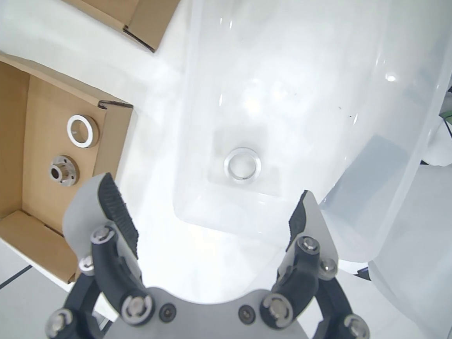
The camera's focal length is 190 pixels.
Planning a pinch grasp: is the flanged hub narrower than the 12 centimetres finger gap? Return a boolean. true
